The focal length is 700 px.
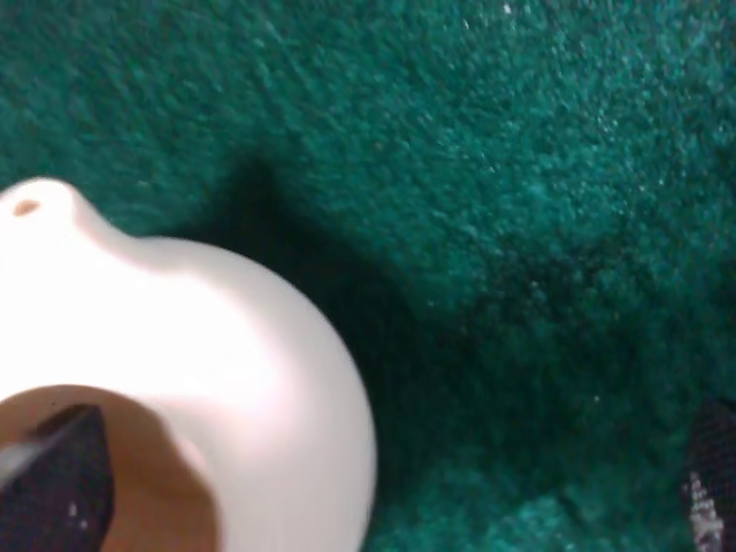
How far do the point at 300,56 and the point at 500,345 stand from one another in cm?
7.9

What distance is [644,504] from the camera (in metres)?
0.161

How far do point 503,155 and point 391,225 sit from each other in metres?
0.029

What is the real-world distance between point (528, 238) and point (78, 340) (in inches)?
3.73

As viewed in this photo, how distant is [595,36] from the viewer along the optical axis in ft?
0.497

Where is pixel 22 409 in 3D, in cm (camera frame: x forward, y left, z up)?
(11.2, 5.6, -2.0)

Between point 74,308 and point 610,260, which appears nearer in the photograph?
point 74,308

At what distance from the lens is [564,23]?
0.498ft

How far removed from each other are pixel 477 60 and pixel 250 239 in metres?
0.065

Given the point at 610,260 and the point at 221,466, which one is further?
the point at 610,260

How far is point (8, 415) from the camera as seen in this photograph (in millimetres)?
112

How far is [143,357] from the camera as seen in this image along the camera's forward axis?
11.3 centimetres

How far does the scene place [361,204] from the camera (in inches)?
6.28

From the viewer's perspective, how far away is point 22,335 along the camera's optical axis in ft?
0.366

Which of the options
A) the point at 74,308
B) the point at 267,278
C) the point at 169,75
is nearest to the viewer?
the point at 74,308

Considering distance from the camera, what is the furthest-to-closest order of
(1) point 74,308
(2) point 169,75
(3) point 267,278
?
1. (2) point 169,75
2. (3) point 267,278
3. (1) point 74,308

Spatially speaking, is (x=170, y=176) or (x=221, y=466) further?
(x=170, y=176)

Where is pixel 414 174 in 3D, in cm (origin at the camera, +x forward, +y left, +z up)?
(15.8, -0.8, 2.4)

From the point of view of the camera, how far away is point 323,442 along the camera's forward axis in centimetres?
12.6

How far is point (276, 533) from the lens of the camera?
0.393ft

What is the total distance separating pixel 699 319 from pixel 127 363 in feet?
0.389

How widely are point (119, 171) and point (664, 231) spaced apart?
0.124 m

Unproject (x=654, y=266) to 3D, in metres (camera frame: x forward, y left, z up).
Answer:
(0.155, -0.061, 0.003)
